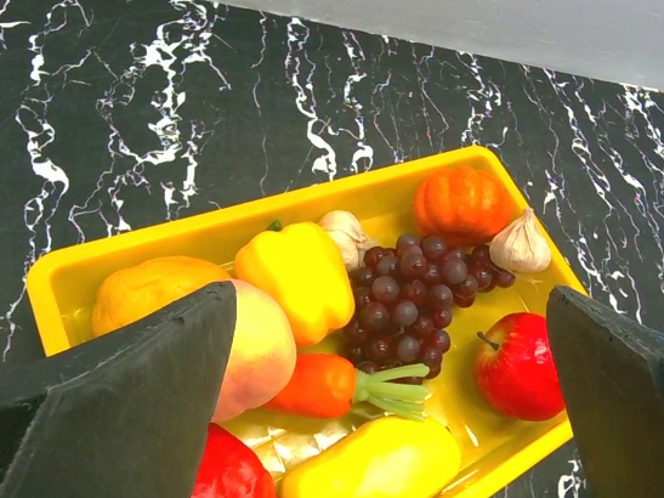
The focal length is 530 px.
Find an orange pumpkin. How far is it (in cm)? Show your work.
Position in the image: (461, 199)
Opposite edges: (414, 215), (509, 198)
Apparent span = √((509 - 414)² + (215 - 198)²) = 97 px
Actual span ≈ 8.2 cm
Distance = focal length · actual span / apparent span = 530 · 8.2 / 97 = 44.8 cm
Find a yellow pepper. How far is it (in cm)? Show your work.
Position in the image: (290, 259)
Opposite edges: (262, 232), (344, 325)
Apparent span = √((344 - 262)² + (325 - 232)²) = 124 px
Actual span ≈ 8.4 cm
Distance = focal length · actual span / apparent span = 530 · 8.4 / 124 = 35.9 cm
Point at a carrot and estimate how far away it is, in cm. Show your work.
Position in the image: (325, 386)
Opposite edges: (343, 415), (348, 360)
Apparent span = √((348 - 343)² + (415 - 360)²) = 55 px
Actual span ≈ 3.5 cm
Distance = focal length · actual span / apparent span = 530 · 3.5 / 55 = 33.7 cm
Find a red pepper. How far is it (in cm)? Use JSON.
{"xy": [233, 490], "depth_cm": 27.3}
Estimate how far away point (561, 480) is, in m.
0.42
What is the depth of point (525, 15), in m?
0.63
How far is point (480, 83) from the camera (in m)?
0.63
